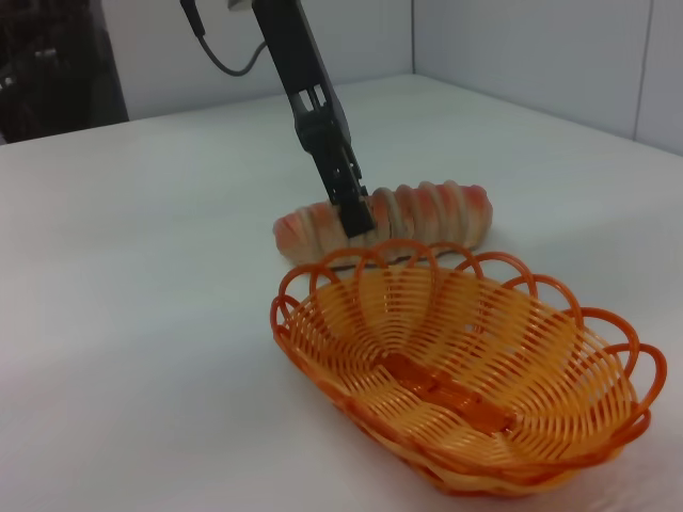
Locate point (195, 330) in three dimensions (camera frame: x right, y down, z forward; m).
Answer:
(-0.089, 0.042, 0.375)

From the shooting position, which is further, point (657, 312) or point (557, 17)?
point (557, 17)

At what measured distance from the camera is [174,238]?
1.626ft

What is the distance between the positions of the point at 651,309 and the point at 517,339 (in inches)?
4.22

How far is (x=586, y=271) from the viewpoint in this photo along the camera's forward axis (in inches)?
15.81

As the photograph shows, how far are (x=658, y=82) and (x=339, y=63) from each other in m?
0.46

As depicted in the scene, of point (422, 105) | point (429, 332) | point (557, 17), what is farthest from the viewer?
point (422, 105)

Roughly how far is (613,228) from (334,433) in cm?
26.8

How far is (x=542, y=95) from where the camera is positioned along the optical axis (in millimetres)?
719

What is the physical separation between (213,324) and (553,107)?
1.605 feet

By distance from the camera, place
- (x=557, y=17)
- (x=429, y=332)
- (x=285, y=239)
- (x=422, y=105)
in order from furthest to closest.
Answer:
(x=422, y=105)
(x=557, y=17)
(x=285, y=239)
(x=429, y=332)

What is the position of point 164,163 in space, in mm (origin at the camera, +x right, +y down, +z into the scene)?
(-188, -96, 664)

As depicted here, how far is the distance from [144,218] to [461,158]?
29.1cm

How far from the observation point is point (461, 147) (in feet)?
2.09

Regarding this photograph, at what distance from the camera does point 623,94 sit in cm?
61.8

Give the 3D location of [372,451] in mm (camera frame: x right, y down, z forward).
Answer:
(10, 83, 278)

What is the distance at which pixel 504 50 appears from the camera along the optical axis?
75.9 centimetres

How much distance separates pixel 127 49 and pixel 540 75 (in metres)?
0.50

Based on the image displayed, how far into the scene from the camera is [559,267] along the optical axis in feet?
1.34

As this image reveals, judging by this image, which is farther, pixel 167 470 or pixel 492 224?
pixel 492 224

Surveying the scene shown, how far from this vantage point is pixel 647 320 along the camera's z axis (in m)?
0.35

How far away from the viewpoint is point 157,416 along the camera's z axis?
31.0 centimetres

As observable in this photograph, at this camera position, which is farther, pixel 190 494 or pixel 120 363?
pixel 120 363
